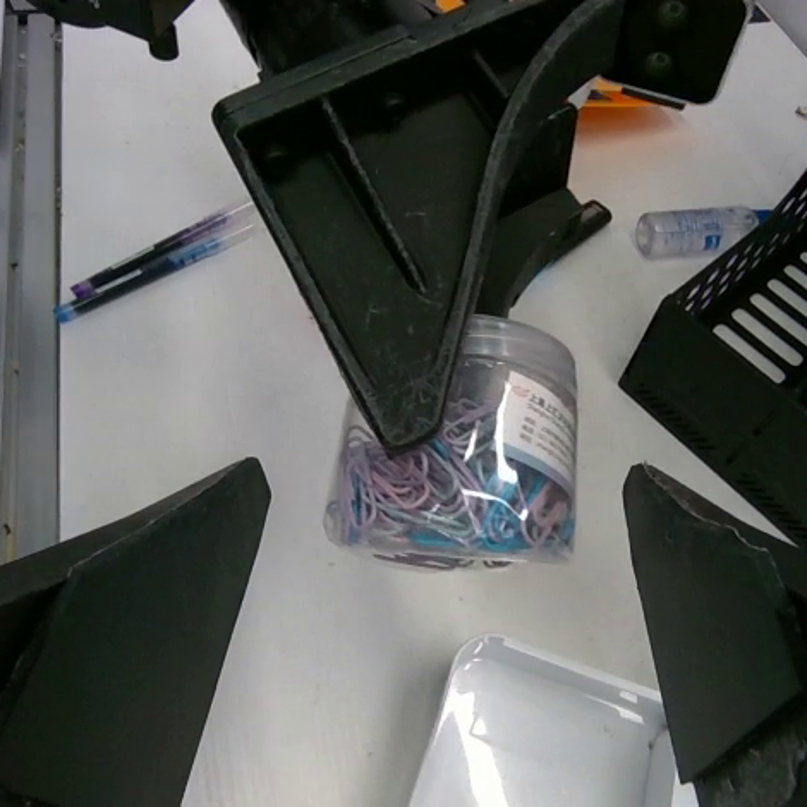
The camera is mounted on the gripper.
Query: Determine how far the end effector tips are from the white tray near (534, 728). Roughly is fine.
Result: 23cm
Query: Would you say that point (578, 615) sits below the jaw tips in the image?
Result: yes
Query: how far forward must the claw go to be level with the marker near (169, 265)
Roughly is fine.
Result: 27cm
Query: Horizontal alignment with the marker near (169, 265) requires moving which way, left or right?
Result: left
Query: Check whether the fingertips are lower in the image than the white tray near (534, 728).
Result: no
